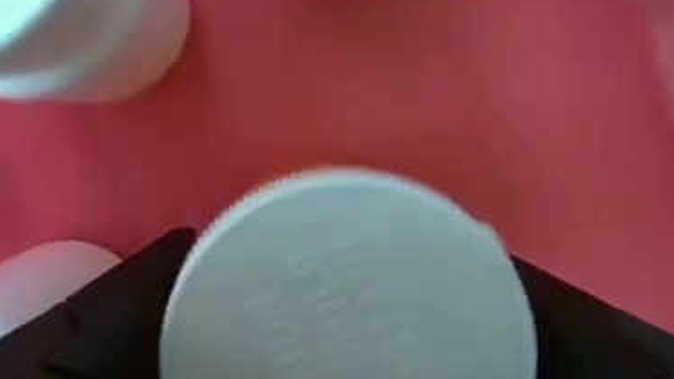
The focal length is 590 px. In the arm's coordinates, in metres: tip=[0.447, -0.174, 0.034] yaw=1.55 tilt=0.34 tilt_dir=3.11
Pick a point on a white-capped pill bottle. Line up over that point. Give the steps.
White-capped pill bottle: at (347, 330)
Going straight down, the gripper lands at: (332, 266)
Error right in the picture ≈ -0.001 m
Error up in the picture ≈ 0.000 m
Picture right, in the arm's axes = (cos(yaw), sin(yaw)) = (cos(1.55), sin(1.55)) = (0.021, 1.000)
Picture up, in the arm's axes = (-sin(yaw), cos(yaw)) = (-1.000, 0.021)
Move = error right × picture right + error up × picture up = -0.001 × (0.021, 1.000) + 0.000 × (-1.000, 0.021) = (0.000, -0.001) m
Goal = tip + move = (0.447, -0.174) + (0.000, -0.001) = (0.447, -0.175) m
Length of the move = √(0.000² + (-0.001)²) = 0.001 m
Already lined up (within 0.02 m)? 0.001 < 0.02, so yes
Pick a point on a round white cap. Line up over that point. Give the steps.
Round white cap: at (239, 248)
Going straight down, the gripper lands at: (332, 266)
Error right in the picture ≈ -0.014 m
Error up in the picture ≈ 0.010 m
Picture right, in the arm's axes = (cos(yaw), sin(yaw)) = (cos(1.55), sin(1.55)) = (0.021, 1.000)
Picture up, in the arm's axes = (-sin(yaw), cos(yaw)) = (-1.000, 0.021)
Move = error right × picture right + error up × picture up = -0.014 × (0.021, 1.000) + 0.010 × (-1.000, 0.021) = (-0.010, -0.014) m
Goal = tip + move = (0.447, -0.174) + (-0.010, -0.014) = (0.437, -0.188) m
Length of the move = √((-0.010)² + (-0.014)²) = 0.017 m
Already lined up (within 0.02 m)? 0.017 < 0.02, so yes
